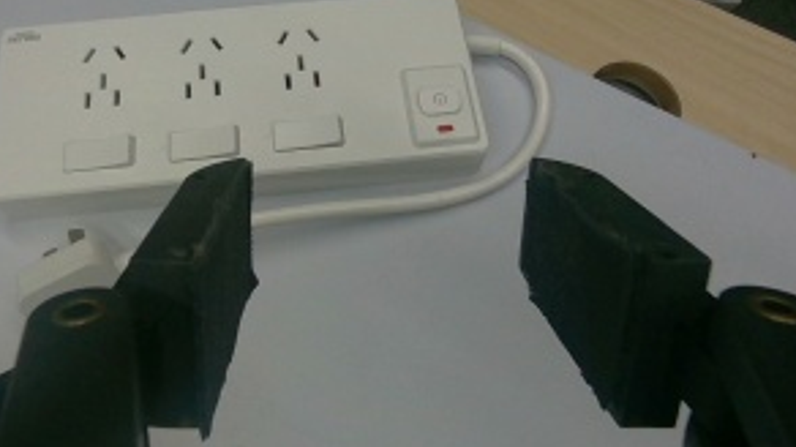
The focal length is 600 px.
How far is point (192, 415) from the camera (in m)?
0.075
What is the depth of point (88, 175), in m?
0.245
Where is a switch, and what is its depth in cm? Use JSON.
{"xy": [88, 153], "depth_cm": 24.7}
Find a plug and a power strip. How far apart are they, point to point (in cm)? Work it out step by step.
Plug: at (77, 265), depth ≈ 21.8 cm
Power strip: at (320, 88), depth ≈ 26.2 cm
Gap across the image ≈ 11.3 cm
Depth gap = 26.2 - 21.8 = 4.4 cm
Distance = √(gap across the image² + depth gap²) = √(11.3² + 4.4²) = 12.1 cm
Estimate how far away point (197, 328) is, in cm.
7.2
